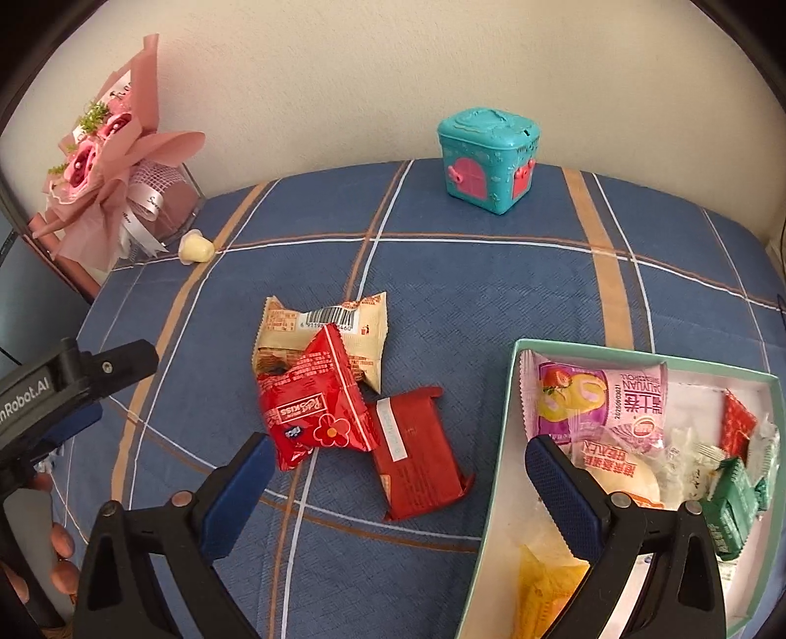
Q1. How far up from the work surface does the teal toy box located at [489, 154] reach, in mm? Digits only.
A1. 80

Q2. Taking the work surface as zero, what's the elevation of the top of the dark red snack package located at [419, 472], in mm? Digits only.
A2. 23

